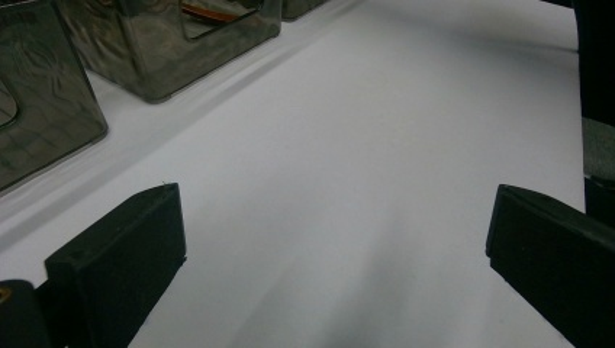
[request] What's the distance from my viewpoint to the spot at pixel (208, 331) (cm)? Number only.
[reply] 12.3
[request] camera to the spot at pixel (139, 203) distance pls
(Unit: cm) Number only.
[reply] 7.7
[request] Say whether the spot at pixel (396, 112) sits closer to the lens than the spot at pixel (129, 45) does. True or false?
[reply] false
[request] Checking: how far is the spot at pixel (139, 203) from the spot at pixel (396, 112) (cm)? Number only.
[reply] 19.6
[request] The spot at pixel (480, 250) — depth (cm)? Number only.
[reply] 16.1
